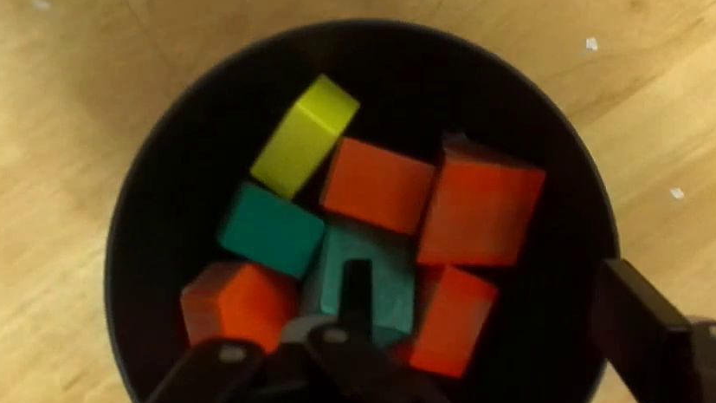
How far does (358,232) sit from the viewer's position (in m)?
0.241

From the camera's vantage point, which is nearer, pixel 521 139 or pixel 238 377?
pixel 238 377

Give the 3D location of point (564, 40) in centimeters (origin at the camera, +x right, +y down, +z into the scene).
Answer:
(9.0, -7.0, 27.9)

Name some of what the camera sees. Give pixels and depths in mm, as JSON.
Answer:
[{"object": "yellow cube", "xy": [305, 136], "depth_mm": 225}]

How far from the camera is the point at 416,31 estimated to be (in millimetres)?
209

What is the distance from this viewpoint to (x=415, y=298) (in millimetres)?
245

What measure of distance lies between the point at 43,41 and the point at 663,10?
262 millimetres

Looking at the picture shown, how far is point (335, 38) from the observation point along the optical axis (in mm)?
213

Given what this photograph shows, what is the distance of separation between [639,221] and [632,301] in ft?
0.509

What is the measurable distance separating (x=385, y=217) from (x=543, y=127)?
6.4 cm

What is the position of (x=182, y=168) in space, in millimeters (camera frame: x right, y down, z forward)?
(-61, -11, 224)

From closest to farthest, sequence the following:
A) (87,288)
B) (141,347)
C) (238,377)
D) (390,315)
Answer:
(238,377) → (141,347) → (390,315) → (87,288)

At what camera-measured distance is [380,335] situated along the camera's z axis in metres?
0.236

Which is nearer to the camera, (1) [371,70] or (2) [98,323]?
(1) [371,70]

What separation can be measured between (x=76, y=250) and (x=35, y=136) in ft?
0.159

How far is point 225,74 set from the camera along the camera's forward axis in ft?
0.678

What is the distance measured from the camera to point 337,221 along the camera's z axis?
24.0 centimetres

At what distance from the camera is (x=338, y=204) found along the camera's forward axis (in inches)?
9.17
